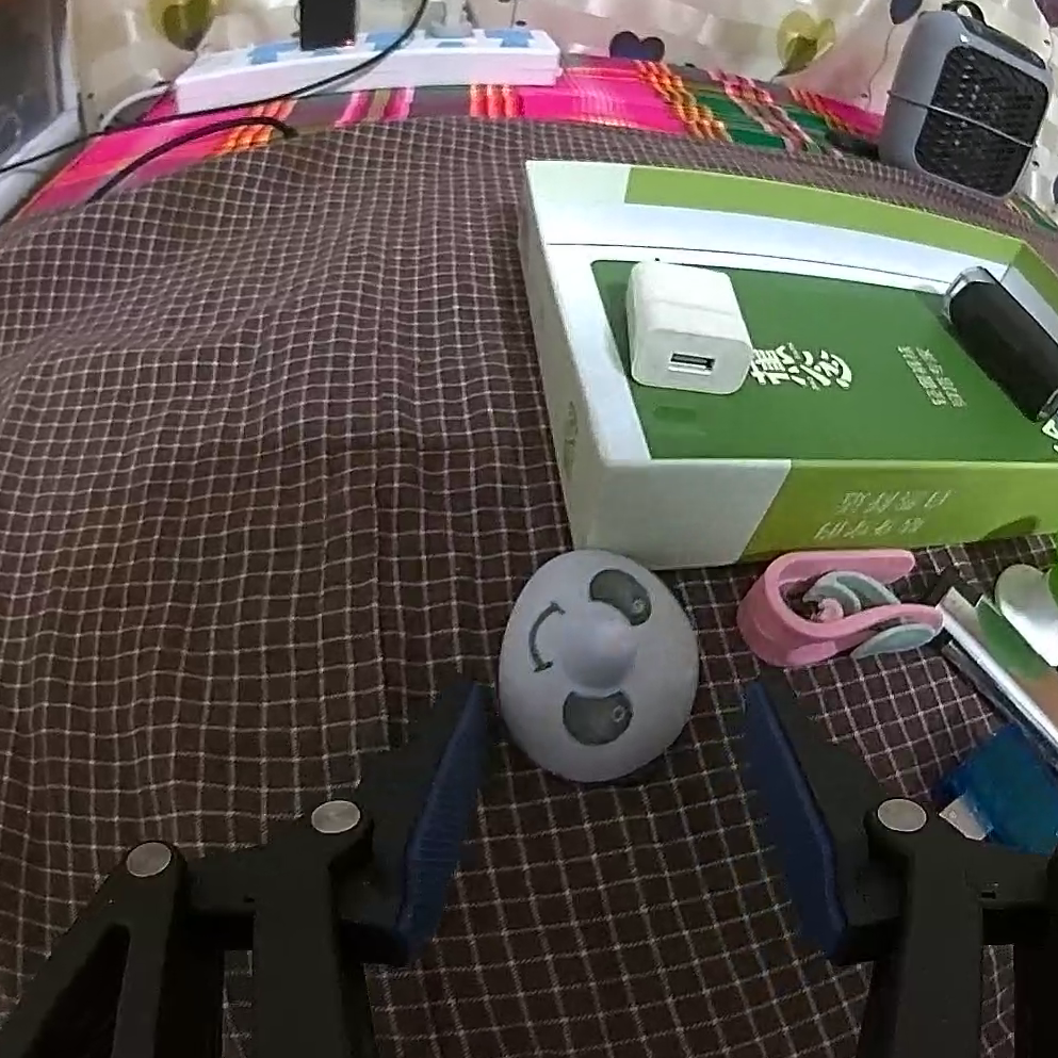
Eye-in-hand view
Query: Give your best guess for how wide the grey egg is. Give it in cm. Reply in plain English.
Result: About 3.7 cm, judging by the image.
